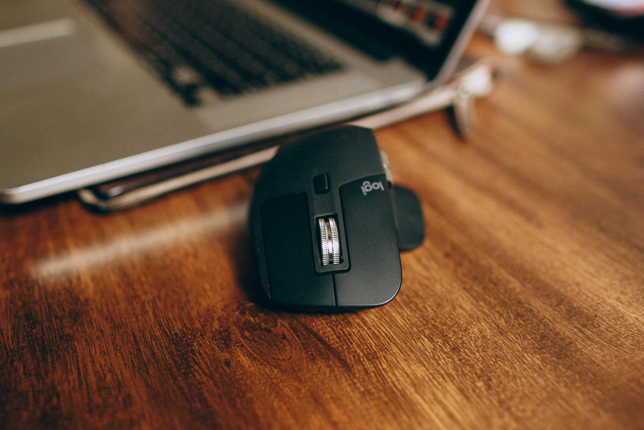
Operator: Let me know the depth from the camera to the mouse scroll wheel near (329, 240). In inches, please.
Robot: Close to 9.0 inches.
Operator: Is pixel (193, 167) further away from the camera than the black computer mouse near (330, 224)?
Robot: Yes.
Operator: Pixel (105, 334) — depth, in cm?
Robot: 23.3 centimeters, roughly.
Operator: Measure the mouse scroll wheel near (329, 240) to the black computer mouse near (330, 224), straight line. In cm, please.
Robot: I'd say 0.9 centimeters.
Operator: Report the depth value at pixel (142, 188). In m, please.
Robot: 0.287 meters from the camera.
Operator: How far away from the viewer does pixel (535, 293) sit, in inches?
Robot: 9.9 inches or so.
